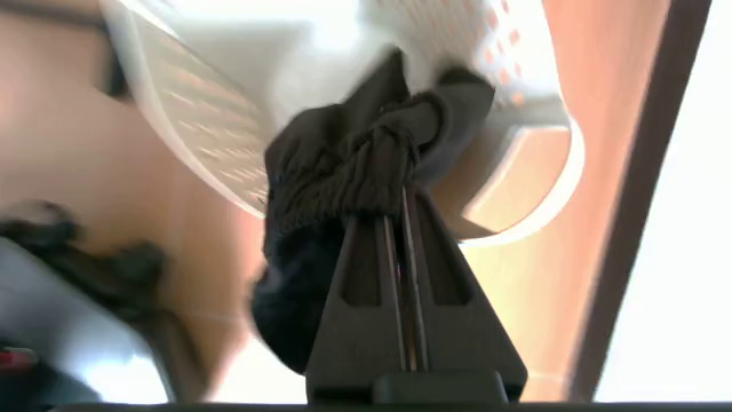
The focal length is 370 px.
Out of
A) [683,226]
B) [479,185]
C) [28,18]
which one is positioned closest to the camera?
[479,185]

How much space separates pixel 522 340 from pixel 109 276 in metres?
0.73

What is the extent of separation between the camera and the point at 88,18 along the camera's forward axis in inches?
25.87

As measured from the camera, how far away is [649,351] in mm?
605

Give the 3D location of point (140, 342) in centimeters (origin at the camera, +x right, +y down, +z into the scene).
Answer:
(-28.8, 17.6, 47.3)

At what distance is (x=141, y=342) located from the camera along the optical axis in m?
0.47

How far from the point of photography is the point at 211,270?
0.71 meters

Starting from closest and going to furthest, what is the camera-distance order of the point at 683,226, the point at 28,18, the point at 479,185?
1. the point at 479,185
2. the point at 683,226
3. the point at 28,18

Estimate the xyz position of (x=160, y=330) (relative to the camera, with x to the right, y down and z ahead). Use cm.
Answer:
(-28.4, 17.3, 51.4)

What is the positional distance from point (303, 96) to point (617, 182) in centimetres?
61.7

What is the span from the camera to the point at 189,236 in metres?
0.71

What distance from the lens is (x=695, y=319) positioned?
1.762 feet

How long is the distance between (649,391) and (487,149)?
0.50 m

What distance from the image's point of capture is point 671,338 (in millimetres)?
569

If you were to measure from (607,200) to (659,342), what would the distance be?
0.26 m

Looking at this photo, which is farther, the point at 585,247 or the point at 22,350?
the point at 585,247

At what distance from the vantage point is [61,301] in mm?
465

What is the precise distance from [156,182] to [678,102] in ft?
3.06

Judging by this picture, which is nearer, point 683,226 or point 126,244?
point 683,226

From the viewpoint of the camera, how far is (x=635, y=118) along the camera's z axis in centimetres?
70.5

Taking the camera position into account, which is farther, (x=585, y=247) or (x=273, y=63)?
(x=585, y=247)

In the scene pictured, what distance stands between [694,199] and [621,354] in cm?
28.9

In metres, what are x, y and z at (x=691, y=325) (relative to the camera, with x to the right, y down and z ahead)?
(0.476, 0.176, 0.542)
